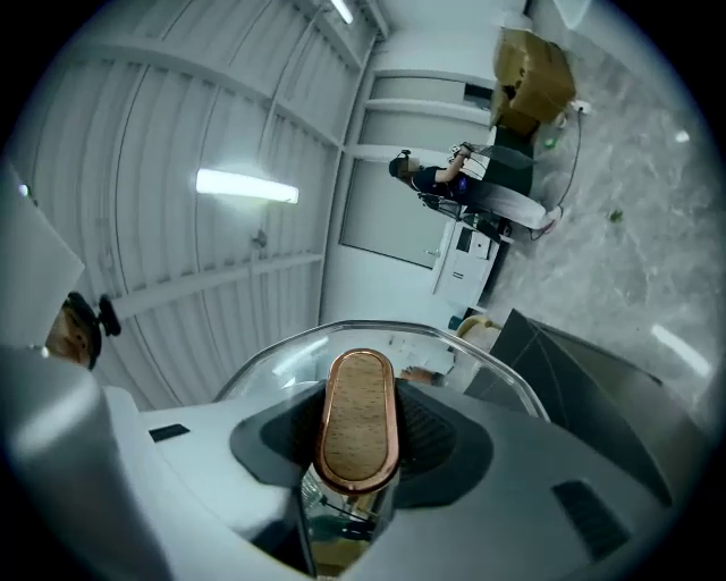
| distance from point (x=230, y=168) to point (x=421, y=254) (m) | 2.70 |
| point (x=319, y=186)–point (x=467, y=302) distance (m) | 2.86 |
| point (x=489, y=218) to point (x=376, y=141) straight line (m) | 2.18 |
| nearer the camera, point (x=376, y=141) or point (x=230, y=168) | point (x=230, y=168) |
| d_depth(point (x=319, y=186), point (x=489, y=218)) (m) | 0.64 |
